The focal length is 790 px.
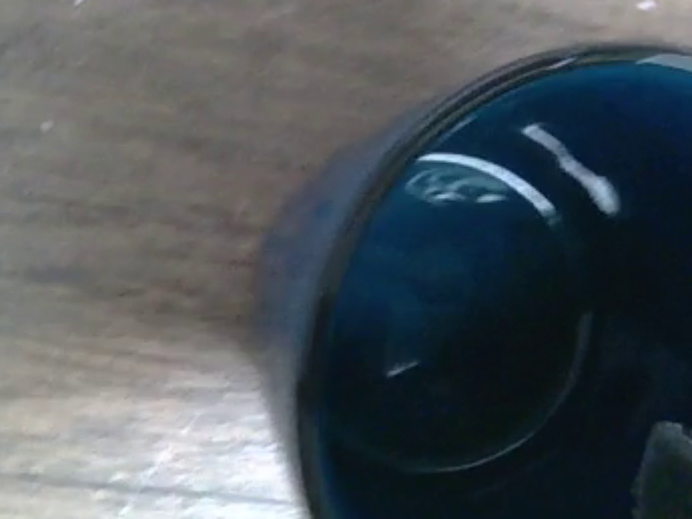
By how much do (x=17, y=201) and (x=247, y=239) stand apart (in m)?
0.052

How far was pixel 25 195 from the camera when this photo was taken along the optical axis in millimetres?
167

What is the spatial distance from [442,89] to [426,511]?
0.307 feet

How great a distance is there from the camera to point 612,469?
0.164 meters

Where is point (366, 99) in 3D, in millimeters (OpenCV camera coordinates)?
(5, -38, 182)

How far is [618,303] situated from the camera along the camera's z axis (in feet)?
0.573

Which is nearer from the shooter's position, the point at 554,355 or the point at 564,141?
the point at 564,141

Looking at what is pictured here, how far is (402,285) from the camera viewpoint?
17.7 centimetres

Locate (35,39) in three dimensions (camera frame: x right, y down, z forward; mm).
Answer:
(-69, -49, 165)

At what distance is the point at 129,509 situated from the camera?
0.579 ft

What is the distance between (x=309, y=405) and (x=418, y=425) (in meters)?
0.090

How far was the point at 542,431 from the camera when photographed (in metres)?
0.184

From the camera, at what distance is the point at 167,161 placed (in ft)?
0.568

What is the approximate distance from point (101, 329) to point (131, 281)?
0.041 feet

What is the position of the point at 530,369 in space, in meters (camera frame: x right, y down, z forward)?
(0.042, 0.025, 0.185)

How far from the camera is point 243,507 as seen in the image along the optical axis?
18.2 centimetres

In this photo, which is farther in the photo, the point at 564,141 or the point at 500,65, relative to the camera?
the point at 500,65

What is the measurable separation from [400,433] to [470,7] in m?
0.101

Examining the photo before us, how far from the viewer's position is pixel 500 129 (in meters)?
0.165

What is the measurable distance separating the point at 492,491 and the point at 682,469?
0.089 metres
